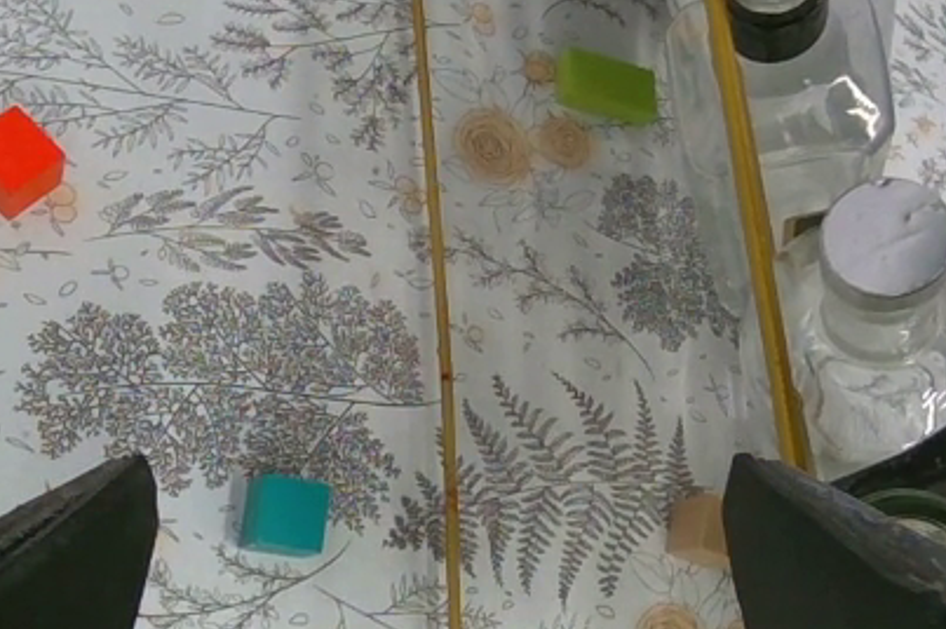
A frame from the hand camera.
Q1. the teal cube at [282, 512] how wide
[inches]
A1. Roughly 1.2 in.

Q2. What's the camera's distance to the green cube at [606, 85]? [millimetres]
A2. Roughly 496 mm from the viewpoint.

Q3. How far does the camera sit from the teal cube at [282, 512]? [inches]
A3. That's 14.0 in.

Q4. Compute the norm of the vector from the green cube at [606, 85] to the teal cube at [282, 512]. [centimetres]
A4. My estimate is 27.0 cm.

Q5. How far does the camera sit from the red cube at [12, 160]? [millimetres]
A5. The red cube at [12, 160] sits about 349 mm away.

